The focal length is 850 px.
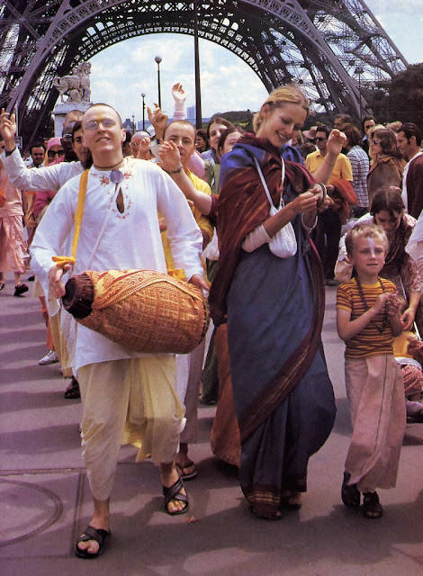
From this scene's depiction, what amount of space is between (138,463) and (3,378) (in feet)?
7.70

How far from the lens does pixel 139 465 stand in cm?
434

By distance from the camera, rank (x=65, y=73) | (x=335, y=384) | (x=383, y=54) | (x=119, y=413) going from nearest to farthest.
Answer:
(x=119, y=413), (x=335, y=384), (x=383, y=54), (x=65, y=73)

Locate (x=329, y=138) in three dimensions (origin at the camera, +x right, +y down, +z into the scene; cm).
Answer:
(55, -69, 393)

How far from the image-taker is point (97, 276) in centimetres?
318

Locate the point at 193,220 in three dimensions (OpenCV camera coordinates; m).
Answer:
(-0.08, -0.29, 3.69)

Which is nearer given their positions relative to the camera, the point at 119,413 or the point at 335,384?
the point at 119,413

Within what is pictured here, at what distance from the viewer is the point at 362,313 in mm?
3859

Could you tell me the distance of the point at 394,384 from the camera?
12.3 ft

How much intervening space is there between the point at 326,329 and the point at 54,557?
494cm

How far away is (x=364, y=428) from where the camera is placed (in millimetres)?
3629

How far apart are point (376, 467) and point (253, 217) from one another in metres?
1.18

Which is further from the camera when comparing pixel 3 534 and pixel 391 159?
pixel 391 159

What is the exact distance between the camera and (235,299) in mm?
3705

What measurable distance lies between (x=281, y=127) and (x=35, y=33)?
115 ft

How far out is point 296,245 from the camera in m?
3.71

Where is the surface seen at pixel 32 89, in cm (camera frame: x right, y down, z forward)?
(-840, -933, 4009)

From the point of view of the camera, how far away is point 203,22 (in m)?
44.1

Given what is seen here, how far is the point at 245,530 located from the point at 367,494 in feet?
1.84

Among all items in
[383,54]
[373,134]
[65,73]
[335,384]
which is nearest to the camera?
[335,384]

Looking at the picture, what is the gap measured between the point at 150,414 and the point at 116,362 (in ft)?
0.85

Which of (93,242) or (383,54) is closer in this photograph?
(93,242)

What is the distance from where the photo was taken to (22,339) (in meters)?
7.93
